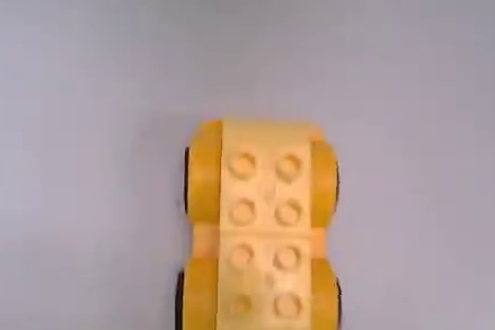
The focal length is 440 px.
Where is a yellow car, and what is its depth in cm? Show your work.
Position in the image: (265, 245)
Opposite edges: (191, 244), (326, 244)
Apparent size = 326 - 191 = 135 px
Physical size ≈ 5.1 cm
Depth = focal length · physical size / apparent size = 440 · 5.1 / 135 = 16.6 cm
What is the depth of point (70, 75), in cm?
18.8
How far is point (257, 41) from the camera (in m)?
0.204
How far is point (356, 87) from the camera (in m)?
0.208
